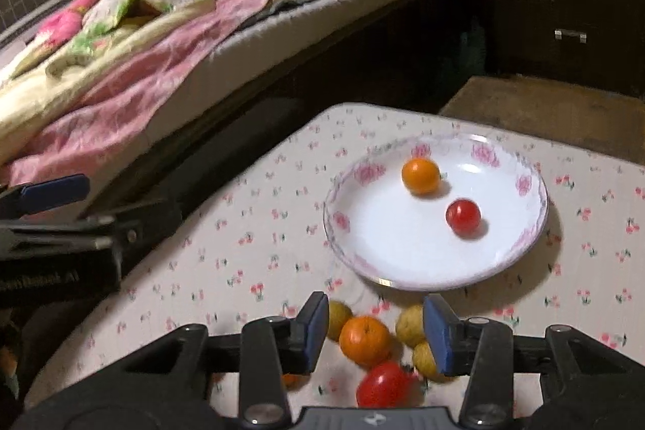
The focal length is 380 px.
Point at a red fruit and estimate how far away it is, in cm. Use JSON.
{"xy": [384, 385], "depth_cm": 21.0}
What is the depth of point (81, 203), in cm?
31.4
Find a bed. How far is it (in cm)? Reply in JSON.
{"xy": [117, 64], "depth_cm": 34.8}
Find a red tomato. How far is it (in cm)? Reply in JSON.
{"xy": [463, 215], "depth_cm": 29.3}
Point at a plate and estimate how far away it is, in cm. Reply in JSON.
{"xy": [533, 216], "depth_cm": 27.7}
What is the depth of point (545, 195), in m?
0.278
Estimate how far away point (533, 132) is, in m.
0.421
